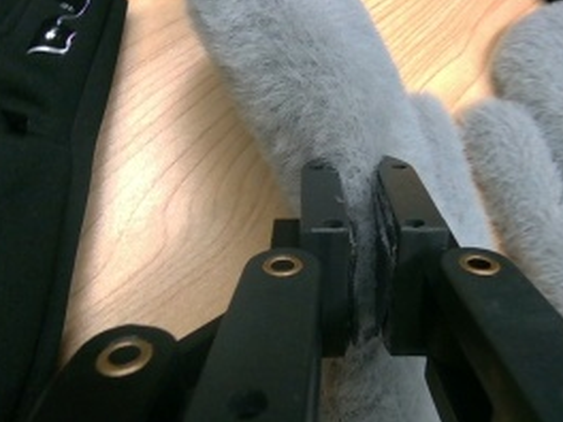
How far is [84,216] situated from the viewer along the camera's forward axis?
14.9 cm

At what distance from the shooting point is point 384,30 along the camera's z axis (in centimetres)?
20.5

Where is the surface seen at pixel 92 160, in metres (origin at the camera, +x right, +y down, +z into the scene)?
(-0.057, -0.015, 0.147)

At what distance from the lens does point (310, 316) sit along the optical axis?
0.064 meters

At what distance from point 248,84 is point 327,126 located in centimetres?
2.5

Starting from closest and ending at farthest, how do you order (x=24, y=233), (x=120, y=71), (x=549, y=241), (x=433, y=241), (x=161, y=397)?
(x=161, y=397) → (x=433, y=241) → (x=24, y=233) → (x=549, y=241) → (x=120, y=71)

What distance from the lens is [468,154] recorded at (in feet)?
0.569

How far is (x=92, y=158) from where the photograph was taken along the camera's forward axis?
147 millimetres

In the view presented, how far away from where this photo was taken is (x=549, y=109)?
173 millimetres

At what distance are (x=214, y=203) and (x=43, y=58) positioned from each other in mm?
69

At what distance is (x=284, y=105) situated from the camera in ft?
0.419

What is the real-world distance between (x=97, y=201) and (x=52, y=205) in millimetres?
19

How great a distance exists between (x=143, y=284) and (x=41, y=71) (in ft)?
0.241

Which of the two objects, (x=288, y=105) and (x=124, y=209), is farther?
(x=124, y=209)

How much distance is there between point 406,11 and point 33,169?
0.171 m

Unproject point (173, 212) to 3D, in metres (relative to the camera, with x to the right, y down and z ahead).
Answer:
(-0.034, 0.000, 0.154)

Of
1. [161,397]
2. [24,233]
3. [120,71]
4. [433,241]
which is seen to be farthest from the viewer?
[120,71]

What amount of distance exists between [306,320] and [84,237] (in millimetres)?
104

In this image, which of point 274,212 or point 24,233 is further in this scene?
point 274,212

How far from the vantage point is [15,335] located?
117 millimetres

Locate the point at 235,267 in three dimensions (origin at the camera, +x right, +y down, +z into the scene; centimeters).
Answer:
(-1.4, 1.8, 15.1)

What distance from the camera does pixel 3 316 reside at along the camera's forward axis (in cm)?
11.7

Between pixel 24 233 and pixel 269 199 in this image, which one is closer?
pixel 24 233
